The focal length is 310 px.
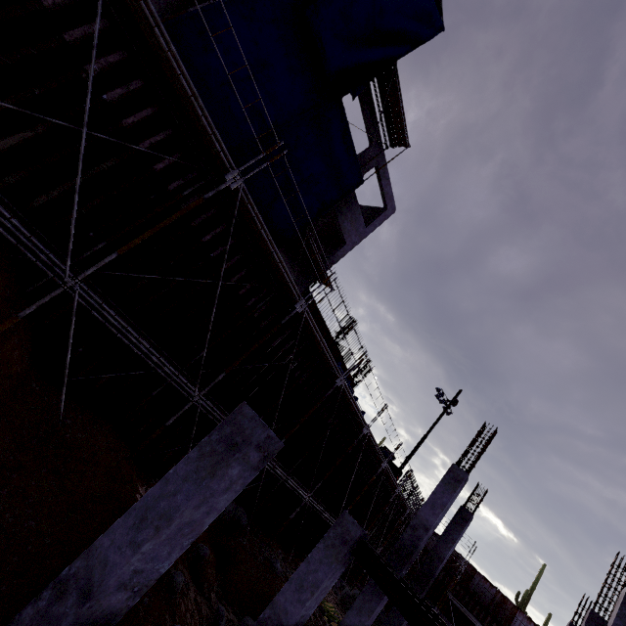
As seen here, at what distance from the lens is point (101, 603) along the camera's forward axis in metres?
3.38

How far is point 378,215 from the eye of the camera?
20156 mm

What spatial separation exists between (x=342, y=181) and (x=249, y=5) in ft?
23.1

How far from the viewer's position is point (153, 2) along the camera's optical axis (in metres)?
11.2

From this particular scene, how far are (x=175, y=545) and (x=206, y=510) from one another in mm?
495

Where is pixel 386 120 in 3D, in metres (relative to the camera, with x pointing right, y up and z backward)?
(4.07, 10.60, -17.27)

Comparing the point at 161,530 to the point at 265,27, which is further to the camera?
the point at 265,27

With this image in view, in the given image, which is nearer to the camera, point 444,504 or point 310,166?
point 444,504

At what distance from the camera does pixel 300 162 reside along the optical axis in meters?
13.3

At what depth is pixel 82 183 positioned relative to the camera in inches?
264

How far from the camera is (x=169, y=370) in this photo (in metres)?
7.70

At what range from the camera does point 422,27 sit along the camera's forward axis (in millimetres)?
14648

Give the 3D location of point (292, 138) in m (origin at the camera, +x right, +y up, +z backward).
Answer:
(-0.82, 7.10, -12.73)

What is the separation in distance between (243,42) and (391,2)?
7.47 m

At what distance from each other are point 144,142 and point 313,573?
10390 millimetres

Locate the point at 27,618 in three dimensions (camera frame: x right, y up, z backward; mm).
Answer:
(-3092, -3315, -3395)

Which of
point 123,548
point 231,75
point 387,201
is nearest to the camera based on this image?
point 123,548

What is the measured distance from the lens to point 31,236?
5.26 meters

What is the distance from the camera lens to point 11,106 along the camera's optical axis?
18.6 ft

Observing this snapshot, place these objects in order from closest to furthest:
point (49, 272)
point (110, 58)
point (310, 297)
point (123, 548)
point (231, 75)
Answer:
1. point (123, 548)
2. point (49, 272)
3. point (110, 58)
4. point (231, 75)
5. point (310, 297)

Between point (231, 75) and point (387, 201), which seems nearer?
point (231, 75)

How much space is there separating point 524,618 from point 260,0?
160ft

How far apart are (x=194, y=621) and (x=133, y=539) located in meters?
5.21
